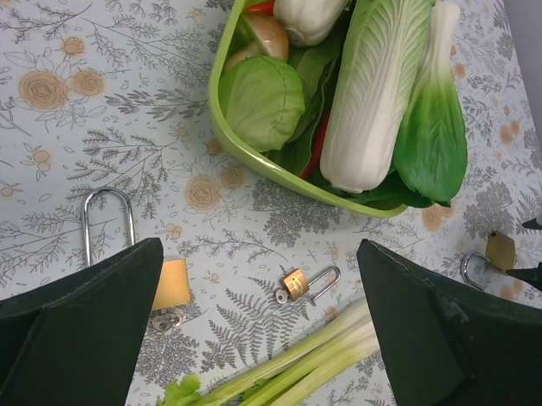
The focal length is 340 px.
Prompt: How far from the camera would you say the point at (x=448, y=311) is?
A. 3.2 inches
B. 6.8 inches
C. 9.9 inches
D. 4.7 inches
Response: A

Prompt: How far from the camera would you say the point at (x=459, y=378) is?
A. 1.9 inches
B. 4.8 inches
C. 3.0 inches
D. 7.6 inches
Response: C

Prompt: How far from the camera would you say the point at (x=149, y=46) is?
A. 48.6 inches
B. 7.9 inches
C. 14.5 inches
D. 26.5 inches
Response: C

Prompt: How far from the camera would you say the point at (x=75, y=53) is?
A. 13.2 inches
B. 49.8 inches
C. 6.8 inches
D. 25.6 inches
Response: A

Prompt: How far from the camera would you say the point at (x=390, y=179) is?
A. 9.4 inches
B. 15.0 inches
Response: B

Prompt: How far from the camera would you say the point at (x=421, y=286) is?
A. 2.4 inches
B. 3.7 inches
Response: B

